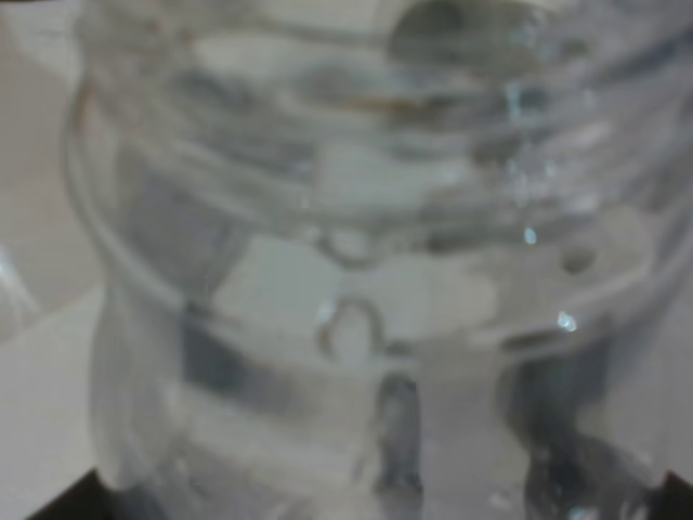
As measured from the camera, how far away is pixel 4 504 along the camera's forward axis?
270mm

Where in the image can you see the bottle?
(347, 249)

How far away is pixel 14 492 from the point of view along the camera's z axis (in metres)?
0.270

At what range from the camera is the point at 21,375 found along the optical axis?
239 mm

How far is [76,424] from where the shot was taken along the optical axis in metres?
0.276

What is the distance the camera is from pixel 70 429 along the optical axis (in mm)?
276

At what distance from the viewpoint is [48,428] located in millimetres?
266
